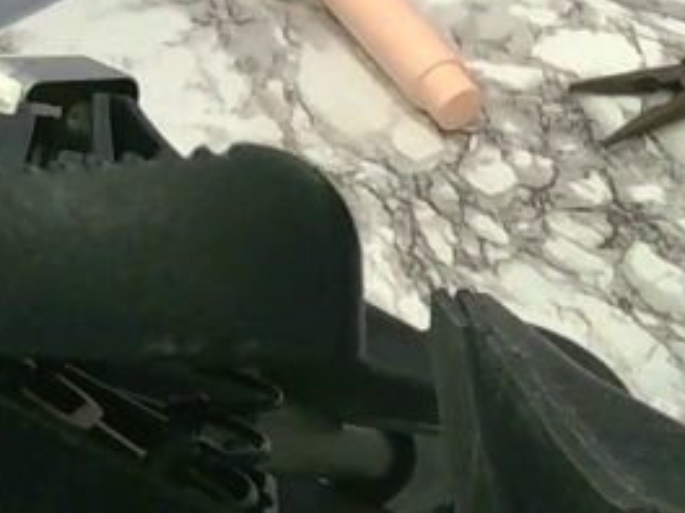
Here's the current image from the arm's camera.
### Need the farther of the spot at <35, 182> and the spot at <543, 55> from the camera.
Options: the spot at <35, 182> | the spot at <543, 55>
the spot at <543, 55>

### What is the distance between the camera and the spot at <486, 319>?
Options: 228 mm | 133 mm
133 mm

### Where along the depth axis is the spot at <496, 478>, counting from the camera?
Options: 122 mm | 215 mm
122 mm

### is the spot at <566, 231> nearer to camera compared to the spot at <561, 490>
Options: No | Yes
No

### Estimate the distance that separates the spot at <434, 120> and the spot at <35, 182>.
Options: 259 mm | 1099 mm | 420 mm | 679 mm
420 mm

